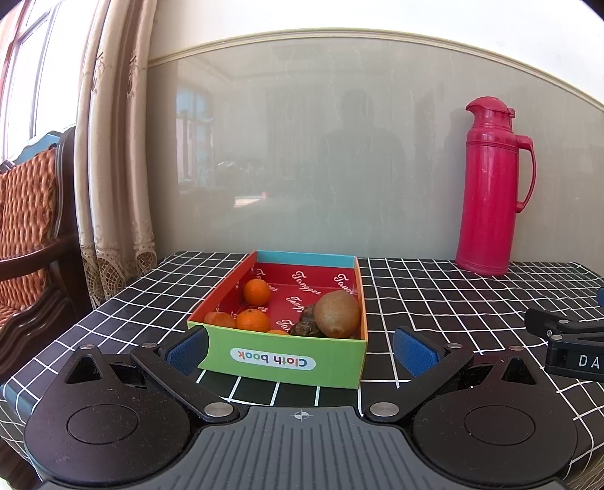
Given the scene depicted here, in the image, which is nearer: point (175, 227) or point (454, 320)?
point (454, 320)

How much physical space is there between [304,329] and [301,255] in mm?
184

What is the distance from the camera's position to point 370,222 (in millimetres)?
631

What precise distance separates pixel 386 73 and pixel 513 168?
0.35 metres

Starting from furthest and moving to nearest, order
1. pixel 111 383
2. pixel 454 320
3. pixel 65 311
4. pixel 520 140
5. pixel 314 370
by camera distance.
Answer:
pixel 65 311 → pixel 520 140 → pixel 454 320 → pixel 314 370 → pixel 111 383

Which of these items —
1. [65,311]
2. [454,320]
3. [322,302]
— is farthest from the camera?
[65,311]

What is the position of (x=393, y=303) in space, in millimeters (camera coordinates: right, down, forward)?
(137, 66, 407)

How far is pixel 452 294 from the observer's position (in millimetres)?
432

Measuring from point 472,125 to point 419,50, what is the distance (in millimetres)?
220

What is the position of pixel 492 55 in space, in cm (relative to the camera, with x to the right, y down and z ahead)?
(48.6, -52.3, 44.5)

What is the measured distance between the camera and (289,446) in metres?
0.05

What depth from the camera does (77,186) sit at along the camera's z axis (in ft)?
1.66

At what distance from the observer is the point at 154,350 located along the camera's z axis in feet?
0.29

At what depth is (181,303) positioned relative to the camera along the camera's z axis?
0.40m

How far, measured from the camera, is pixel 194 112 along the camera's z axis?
60.2cm

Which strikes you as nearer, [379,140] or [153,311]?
[153,311]

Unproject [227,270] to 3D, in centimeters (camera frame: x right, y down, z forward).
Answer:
(-14.6, 1.9, 53.8)

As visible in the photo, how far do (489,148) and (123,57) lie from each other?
2.914 feet

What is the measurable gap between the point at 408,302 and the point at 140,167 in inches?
25.80

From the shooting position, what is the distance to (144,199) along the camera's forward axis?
614mm

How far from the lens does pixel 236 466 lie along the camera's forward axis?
0.04 metres

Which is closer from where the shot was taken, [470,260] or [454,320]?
[454,320]

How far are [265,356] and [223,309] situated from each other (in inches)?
4.61
